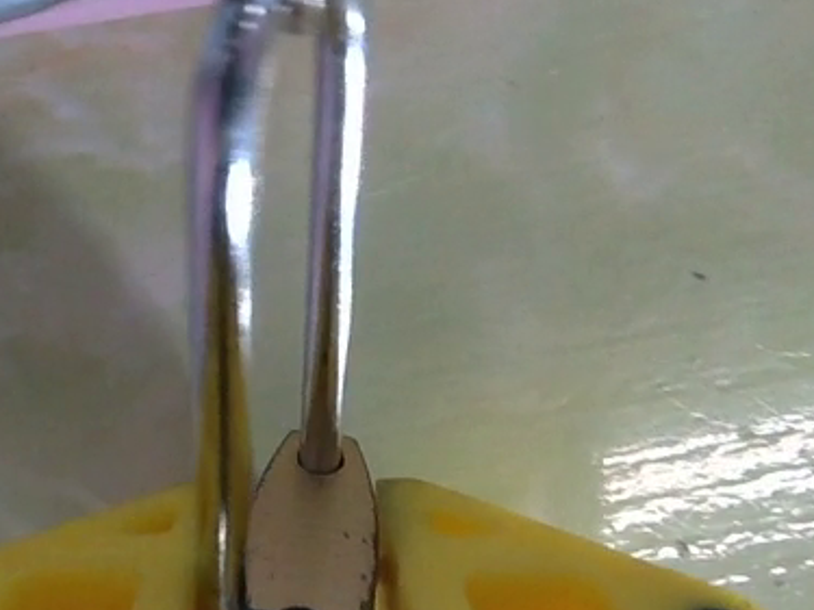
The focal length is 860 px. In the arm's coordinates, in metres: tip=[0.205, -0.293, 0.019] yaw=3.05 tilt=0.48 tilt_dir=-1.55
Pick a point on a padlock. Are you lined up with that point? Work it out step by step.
Padlock: at (309, 585)
Where the gripper would land: (300, 470)
Gap right in the picture ≈ 0.002 m
Gap up in the picture ≈ -0.004 m
Picture right, in the arm's axes = (cos(yaw), sin(yaw)) = (cos(3.05), sin(3.05)) = (-0.996, 0.091)
Picture up, in the arm's axes = (-sin(yaw), cos(yaw)) = (-0.091, -0.996)
Move = gap right × picture right + gap up × picture up = 0.002 × (-0.996, 0.091) + (-0.004) × (-0.091, -0.996) = (-0.002, 0.004) m
New position = tip + move = (0.205, -0.293) + (-0.002, 0.004) = (0.203, -0.289) m
Length of the move = √((-0.002)² + 0.004²) = 0.004 m
Lined up (within 0.02 m)? 0.004 < 0.02, so yes
